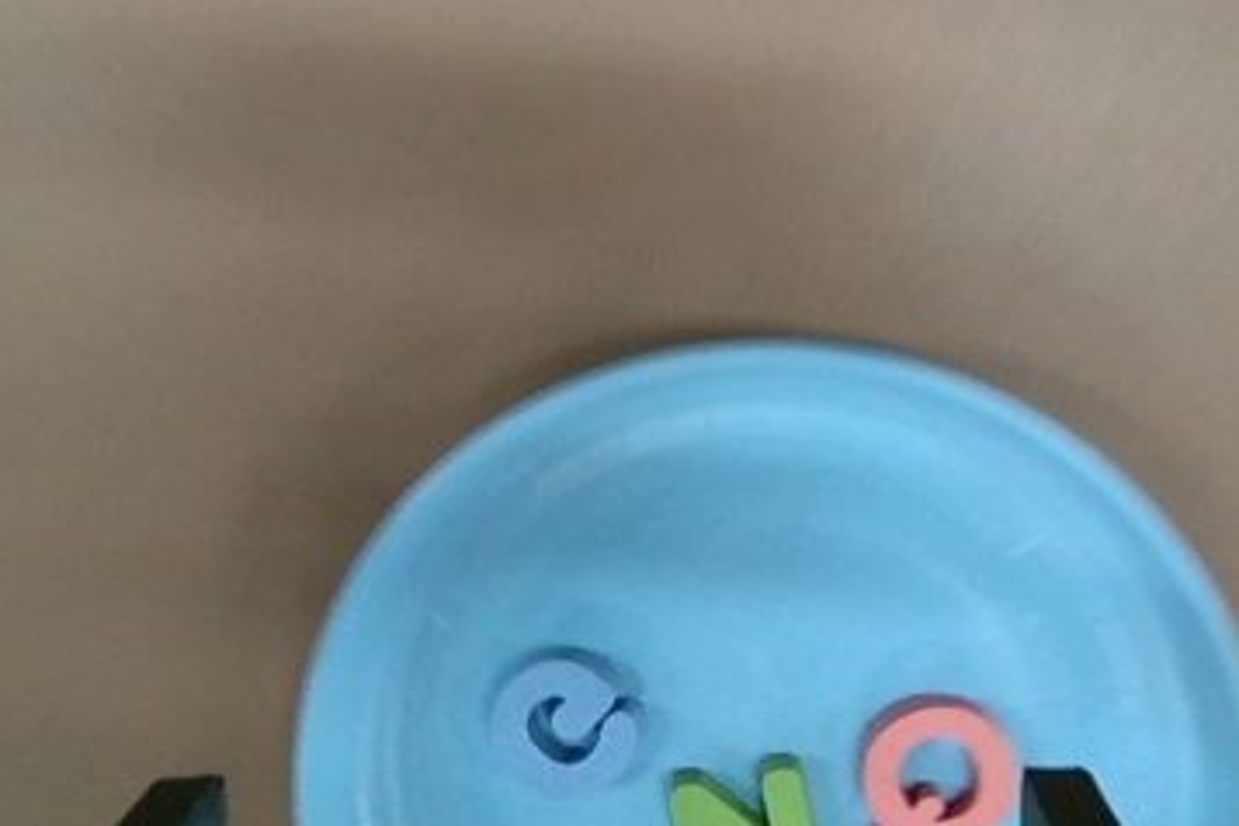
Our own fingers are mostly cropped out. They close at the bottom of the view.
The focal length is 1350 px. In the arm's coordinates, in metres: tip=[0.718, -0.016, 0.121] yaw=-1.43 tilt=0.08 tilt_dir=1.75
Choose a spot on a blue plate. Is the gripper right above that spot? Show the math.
Blue plate: at (786, 536)
Going straight down, the gripper lands at: (700, 533)
Gap right in the picture ≈ 0.017 m
Gap up in the picture ≈ 0.000 m
Picture right, in the arm's axes = (cos(yaw), sin(yaw)) = (cos(-1.43), sin(-1.43)) = (0.140, -0.990)
Picture up, in the arm's axes = (-sin(yaw), cos(yaw)) = (0.990, 0.140)
Move = gap right · picture right + gap up · picture up = 0.017 · (0.140, -0.990) + 0.000 · (0.990, 0.140) = (0.002, -0.017) m
Target = tip + move = (0.718, -0.016) + (0.002, -0.017) = (0.720, -0.033) m
Length of the move = √(0.002² + (-0.017)²) = 0.017 m
Lined up (within 0.02 m)? 0.017 < 0.02, so yes
